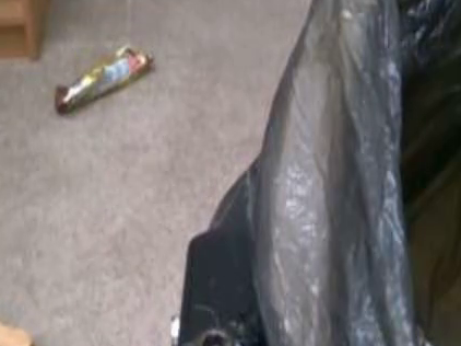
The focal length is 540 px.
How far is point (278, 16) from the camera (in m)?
1.233
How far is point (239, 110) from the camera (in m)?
0.987
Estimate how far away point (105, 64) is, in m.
1.004
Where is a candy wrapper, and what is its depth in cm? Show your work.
Position in the image: (130, 64)
Endpoints: (56, 107), (145, 53)
Span in the image = √((145 - 56)² + (107 - 53)²) = 104 px
True span ≈ 19.6 cm
Depth = focal length × true span / span in the image = 540 × 19.6 / 104 = 101.8 cm
